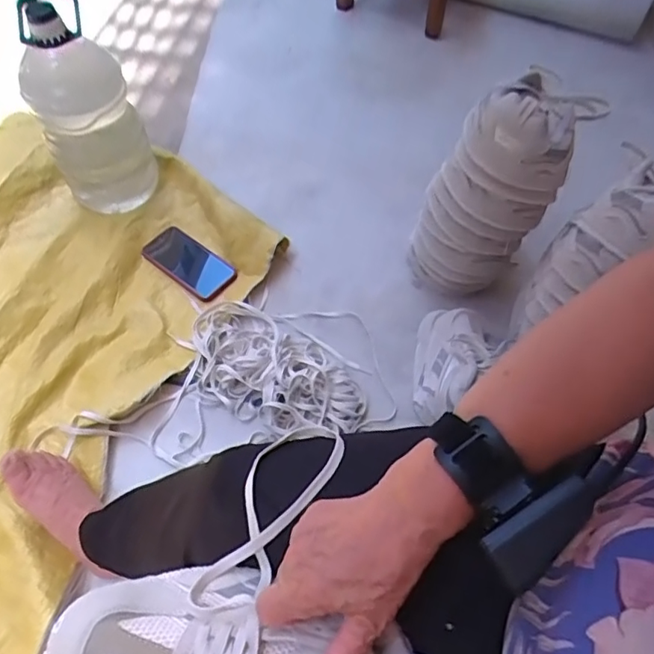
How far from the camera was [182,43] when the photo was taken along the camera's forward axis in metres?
1.366

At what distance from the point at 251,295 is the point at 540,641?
2.399 feet

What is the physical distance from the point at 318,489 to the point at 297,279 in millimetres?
667

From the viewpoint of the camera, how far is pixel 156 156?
1.089 metres

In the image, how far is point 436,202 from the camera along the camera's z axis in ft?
2.663

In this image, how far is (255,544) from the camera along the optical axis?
39.4 centimetres

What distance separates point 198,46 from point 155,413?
101.1 cm

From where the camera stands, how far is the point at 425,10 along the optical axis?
1.577 metres

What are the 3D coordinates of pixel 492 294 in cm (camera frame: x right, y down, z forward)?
(28.6, -5.5, 94.5)

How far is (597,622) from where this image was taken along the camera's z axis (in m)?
0.270

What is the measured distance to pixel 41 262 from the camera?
988 millimetres

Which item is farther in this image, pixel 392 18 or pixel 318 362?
pixel 392 18

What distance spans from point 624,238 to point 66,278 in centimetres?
85.8

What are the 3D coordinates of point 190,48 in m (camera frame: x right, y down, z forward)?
(-0.341, -0.696, 1.379)

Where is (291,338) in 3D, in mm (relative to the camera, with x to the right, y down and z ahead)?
(-59, 20, 902)

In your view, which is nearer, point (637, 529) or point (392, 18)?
point (637, 529)

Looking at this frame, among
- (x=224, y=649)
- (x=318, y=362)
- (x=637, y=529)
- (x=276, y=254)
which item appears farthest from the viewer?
(x=276, y=254)

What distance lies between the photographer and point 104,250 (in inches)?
38.98

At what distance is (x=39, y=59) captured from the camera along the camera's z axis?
2.750ft

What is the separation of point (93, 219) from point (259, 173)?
0.347m

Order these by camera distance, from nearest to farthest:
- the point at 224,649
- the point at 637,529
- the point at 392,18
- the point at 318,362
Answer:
the point at 637,529 < the point at 224,649 < the point at 318,362 < the point at 392,18

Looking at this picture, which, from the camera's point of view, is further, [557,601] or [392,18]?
[392,18]

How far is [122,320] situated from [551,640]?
0.792 metres
